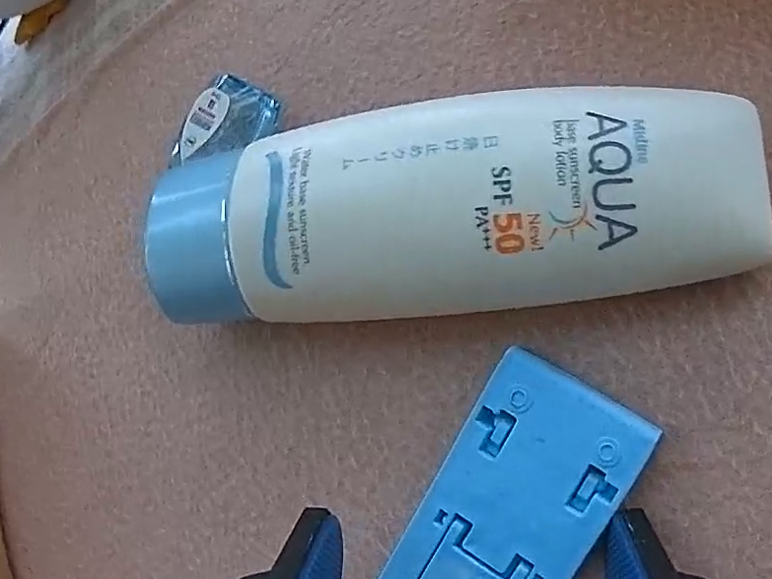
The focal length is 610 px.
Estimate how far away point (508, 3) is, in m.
0.144
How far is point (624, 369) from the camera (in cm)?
12.7
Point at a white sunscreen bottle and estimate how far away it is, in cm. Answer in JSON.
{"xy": [504, 198], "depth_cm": 11.3}
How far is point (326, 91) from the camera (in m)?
0.158
